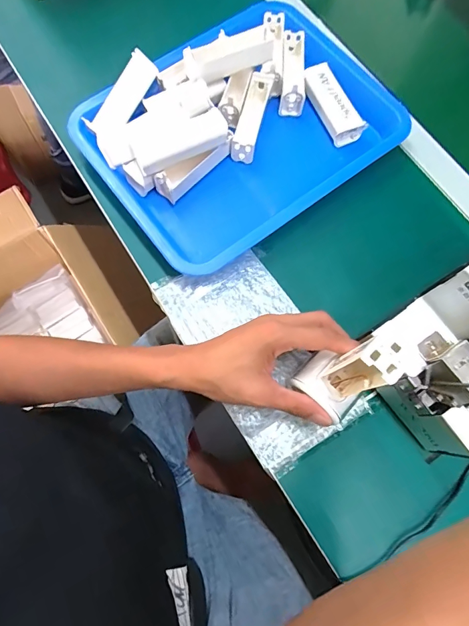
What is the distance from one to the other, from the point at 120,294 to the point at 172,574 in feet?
2.39

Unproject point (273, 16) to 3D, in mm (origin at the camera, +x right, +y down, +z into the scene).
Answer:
(50, -383, 498)

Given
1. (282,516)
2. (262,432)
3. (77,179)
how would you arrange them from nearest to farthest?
(262,432), (282,516), (77,179)

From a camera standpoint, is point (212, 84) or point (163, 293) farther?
point (212, 84)

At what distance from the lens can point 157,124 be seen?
1.374 feet

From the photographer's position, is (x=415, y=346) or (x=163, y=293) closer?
(x=415, y=346)

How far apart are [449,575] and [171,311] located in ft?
1.00

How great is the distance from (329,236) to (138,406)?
0.35 metres

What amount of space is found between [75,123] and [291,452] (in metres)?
0.43

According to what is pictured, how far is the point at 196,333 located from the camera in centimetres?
39.3

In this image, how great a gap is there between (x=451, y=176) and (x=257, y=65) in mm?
275

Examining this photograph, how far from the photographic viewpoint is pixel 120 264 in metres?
0.96

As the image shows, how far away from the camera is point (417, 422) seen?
0.35 meters

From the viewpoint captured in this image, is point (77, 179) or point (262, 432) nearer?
point (262, 432)

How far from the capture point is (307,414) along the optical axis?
1.064 feet

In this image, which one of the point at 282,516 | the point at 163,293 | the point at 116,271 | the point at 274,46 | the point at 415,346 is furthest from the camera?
the point at 116,271

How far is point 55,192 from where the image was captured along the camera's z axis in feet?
4.18

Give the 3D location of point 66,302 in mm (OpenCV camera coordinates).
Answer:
(-431, -25, 942)

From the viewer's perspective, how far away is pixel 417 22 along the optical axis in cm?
102.2

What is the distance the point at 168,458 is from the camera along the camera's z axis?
0.51 m

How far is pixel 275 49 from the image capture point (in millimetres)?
450

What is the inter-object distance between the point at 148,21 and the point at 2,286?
24.39 inches

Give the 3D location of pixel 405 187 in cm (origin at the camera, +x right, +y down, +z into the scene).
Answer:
(21.3, -15.7, 48.4)
